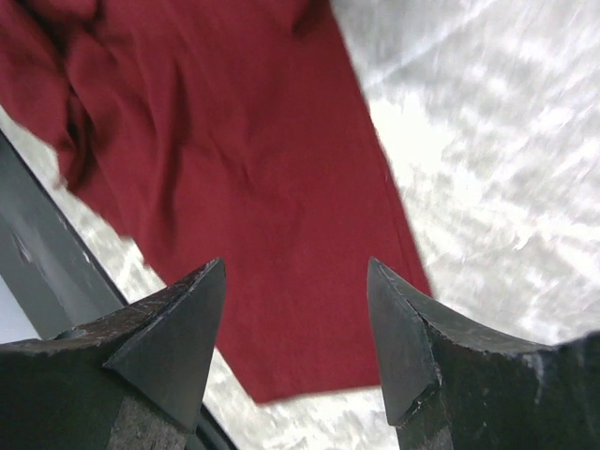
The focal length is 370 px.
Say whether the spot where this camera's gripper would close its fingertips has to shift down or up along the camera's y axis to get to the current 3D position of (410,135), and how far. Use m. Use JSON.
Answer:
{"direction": "up", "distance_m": 0.083}

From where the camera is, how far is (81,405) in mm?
59

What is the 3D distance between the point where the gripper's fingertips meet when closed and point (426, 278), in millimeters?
146

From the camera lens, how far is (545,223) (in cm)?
23.6

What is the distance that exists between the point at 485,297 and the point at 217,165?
0.770ft

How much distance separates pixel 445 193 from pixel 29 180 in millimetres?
463

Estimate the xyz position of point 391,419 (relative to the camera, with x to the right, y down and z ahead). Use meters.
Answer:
(0.024, 0.056, 0.104)

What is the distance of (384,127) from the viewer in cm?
27.7

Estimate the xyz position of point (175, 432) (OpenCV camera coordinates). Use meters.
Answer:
(-0.034, 0.055, 0.095)

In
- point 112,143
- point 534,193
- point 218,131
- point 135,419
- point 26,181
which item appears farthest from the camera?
point 26,181

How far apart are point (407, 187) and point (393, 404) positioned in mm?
190

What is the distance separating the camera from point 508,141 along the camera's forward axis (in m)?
0.245

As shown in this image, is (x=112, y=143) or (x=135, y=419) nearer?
(x=135, y=419)

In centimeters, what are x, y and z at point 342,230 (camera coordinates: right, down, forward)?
(2.7, 0.5, 28.5)

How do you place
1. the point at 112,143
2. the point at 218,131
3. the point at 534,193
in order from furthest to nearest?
1. the point at 112,143
2. the point at 218,131
3. the point at 534,193

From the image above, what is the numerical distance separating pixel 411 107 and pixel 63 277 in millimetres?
398

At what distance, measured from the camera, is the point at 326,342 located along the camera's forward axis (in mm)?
287

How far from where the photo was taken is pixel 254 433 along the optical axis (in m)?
0.311

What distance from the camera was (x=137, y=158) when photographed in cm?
35.1

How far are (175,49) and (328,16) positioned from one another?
0.149m

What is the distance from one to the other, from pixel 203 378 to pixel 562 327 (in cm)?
22.5

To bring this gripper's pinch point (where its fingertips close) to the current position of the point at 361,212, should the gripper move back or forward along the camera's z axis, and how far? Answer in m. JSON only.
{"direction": "forward", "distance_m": 0.130}

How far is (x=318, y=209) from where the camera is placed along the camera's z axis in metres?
0.292

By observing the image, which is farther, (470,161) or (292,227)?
(292,227)

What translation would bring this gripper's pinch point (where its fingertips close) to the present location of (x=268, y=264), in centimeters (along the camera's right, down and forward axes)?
(-2.7, 1.6, 15.6)

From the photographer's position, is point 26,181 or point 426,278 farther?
point 26,181

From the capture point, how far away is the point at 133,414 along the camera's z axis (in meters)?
0.073
